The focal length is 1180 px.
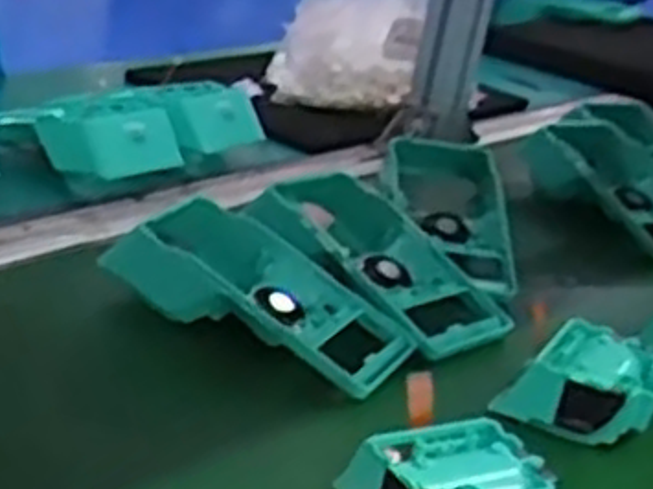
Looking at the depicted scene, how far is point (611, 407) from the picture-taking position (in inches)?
25.90

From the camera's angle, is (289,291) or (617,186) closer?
(289,291)

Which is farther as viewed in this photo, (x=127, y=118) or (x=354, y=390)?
(x=127, y=118)

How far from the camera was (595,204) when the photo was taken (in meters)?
1.00

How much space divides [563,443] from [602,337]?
0.07 meters

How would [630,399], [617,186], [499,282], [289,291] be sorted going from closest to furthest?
[630,399], [289,291], [499,282], [617,186]

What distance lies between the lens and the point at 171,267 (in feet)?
2.30

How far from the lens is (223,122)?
0.95m

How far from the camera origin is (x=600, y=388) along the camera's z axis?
25.76 inches

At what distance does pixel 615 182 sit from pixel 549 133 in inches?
2.83

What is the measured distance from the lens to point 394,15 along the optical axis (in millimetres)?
1131

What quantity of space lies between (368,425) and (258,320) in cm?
8.7

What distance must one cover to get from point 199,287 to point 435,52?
49.0cm

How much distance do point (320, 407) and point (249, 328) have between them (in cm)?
6.3

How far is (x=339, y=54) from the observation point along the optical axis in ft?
3.78

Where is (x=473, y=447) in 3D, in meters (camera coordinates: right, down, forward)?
(0.069, 0.097, 0.573)

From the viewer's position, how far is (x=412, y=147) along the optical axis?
96.9 cm

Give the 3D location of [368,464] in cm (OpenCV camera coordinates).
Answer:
(1.9, 10.3, 55.9)

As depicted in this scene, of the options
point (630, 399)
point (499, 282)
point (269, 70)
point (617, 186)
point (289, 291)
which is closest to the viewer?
point (630, 399)

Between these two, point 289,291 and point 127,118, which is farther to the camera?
point 127,118

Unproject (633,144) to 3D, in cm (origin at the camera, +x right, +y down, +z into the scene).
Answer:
(26.4, -8.7, 109.0)

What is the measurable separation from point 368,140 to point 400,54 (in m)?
0.10

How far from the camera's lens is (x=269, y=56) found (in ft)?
4.08
